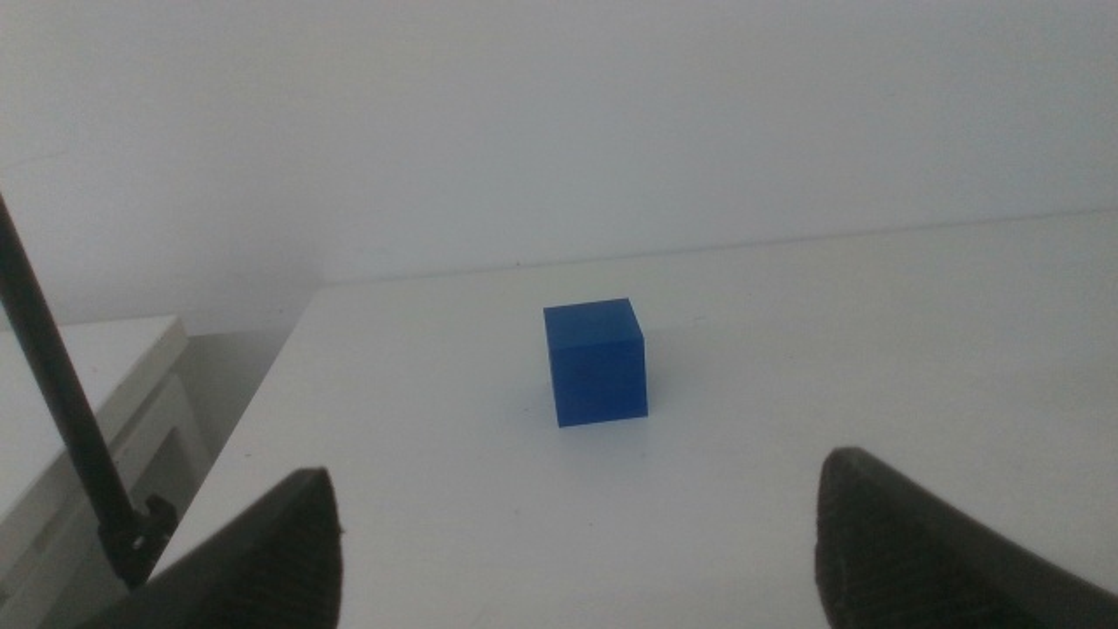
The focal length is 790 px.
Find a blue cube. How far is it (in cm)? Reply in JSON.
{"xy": [596, 339], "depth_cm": 41.4}
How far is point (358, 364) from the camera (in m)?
0.53
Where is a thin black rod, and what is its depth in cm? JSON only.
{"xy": [25, 304], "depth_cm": 38.2}
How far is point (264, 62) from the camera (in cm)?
56.7
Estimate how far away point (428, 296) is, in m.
0.62
